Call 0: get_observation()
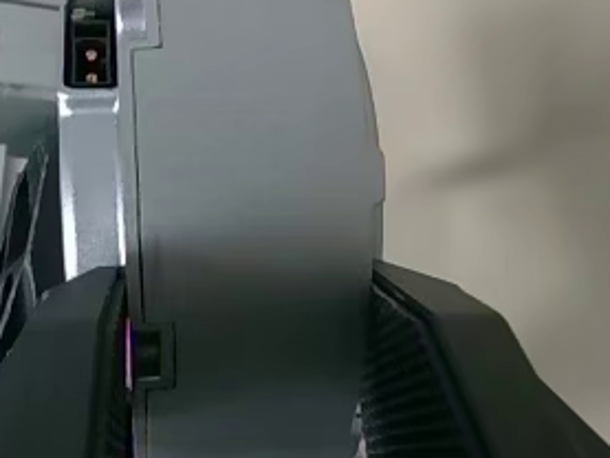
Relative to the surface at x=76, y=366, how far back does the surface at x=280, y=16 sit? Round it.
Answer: Around 0.03 metres
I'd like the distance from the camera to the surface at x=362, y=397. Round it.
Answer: Around 0.10 metres
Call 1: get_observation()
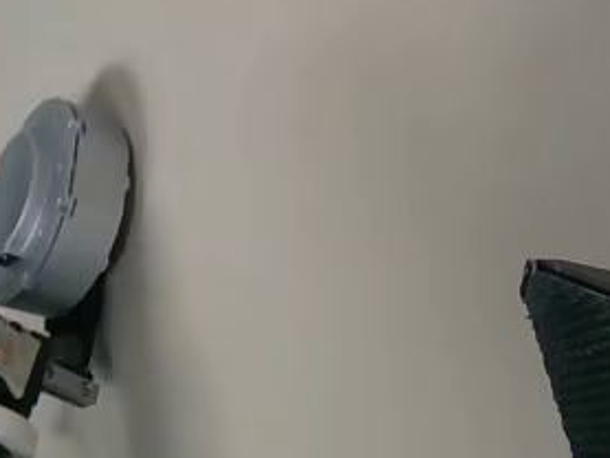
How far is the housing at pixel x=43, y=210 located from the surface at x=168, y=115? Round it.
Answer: Around 0.06 metres
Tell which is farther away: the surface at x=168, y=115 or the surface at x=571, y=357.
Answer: The surface at x=168, y=115
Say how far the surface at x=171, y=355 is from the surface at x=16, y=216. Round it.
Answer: Around 0.09 metres
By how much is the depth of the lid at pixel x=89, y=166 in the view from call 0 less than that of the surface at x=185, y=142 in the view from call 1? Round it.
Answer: 0.20 metres
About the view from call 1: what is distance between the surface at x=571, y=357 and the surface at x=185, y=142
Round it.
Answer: Around 0.22 metres
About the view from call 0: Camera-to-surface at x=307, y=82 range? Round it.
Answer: Around 0.10 metres
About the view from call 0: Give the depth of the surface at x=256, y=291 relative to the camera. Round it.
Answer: Around 0.09 metres
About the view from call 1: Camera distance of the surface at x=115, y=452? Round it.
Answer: Around 0.35 metres
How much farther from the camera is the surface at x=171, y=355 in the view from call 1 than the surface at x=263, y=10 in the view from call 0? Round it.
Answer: 0.21 metres
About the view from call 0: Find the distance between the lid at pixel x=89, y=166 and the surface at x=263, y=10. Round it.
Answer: Around 0.03 metres
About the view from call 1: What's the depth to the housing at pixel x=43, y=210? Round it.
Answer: Around 0.33 metres
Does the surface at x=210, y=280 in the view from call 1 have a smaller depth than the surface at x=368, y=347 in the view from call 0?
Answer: No
